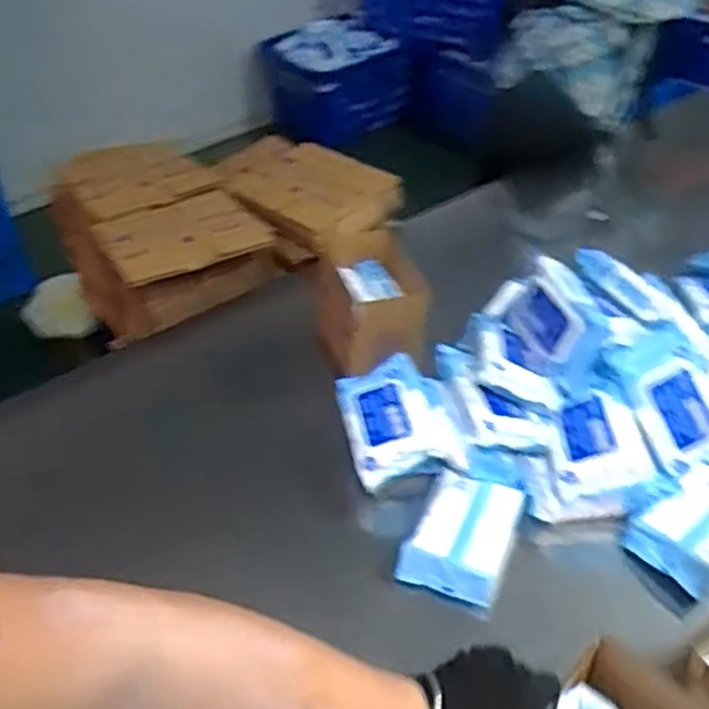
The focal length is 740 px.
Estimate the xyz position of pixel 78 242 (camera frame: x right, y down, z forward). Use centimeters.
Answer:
(-62.8, -25.5, 168.8)

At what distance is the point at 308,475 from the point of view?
119.4cm

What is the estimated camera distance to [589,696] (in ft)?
2.06

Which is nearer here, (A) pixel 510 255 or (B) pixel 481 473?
(B) pixel 481 473

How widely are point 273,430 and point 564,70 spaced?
3.335 ft

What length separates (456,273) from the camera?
1694 millimetres

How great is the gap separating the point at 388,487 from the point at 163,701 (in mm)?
583

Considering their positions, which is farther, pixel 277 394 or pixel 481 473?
pixel 277 394

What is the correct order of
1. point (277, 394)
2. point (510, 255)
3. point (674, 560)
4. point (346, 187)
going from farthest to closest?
point (510, 255), point (346, 187), point (277, 394), point (674, 560)

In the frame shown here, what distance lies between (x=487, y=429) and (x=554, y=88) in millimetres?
1011

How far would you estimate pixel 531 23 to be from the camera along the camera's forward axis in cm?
157.6

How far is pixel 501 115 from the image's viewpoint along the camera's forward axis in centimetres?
179.9

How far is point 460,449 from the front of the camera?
3.024 feet

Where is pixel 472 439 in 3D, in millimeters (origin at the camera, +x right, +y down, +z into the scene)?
(147, 106, 925)

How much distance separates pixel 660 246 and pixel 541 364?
1026mm

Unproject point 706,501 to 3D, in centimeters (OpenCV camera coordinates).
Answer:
(43.2, 18.1, 91.2)

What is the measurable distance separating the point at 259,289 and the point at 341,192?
0.818ft

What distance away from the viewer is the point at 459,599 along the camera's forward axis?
2.765 ft

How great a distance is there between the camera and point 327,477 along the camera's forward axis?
3.787 feet

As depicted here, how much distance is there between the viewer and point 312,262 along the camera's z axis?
135.9cm

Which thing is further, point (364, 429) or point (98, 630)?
point (364, 429)

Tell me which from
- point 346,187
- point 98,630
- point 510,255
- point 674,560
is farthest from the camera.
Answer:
point 510,255

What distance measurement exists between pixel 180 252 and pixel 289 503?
48.4 centimetres
